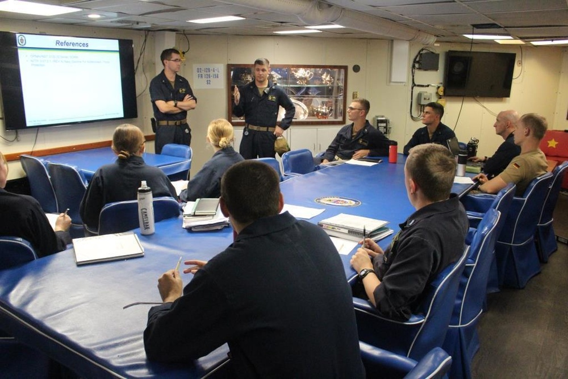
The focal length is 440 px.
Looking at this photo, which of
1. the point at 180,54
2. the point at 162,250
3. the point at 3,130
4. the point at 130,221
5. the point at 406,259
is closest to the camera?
the point at 406,259

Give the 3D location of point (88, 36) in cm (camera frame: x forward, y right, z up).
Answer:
(532, -237, 185)

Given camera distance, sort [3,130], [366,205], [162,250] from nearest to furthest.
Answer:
[162,250] → [366,205] → [3,130]

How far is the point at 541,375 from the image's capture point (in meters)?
2.52

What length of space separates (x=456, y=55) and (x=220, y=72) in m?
4.09

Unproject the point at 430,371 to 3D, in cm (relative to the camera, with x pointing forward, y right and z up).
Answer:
(111, 37, -46)

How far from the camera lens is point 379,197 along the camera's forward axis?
123 inches

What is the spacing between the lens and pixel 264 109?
18.4 feet

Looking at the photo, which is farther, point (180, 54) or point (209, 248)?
point (180, 54)

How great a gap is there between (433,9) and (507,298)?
8.90ft

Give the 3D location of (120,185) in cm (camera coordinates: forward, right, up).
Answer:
(274, -102, 2)

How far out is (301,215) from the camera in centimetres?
264

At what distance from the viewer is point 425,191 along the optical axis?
187 cm

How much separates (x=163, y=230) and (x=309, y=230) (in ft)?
4.01

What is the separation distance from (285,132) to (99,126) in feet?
8.75

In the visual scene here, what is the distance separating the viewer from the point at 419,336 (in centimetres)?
170

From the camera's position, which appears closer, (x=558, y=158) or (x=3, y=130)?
(x=3, y=130)

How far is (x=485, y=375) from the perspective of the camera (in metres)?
2.52

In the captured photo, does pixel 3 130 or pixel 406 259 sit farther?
pixel 3 130

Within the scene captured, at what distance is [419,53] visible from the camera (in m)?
7.27

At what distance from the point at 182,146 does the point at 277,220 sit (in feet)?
12.3

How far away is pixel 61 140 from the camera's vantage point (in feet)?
17.2

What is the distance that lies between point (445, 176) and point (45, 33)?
4.84m
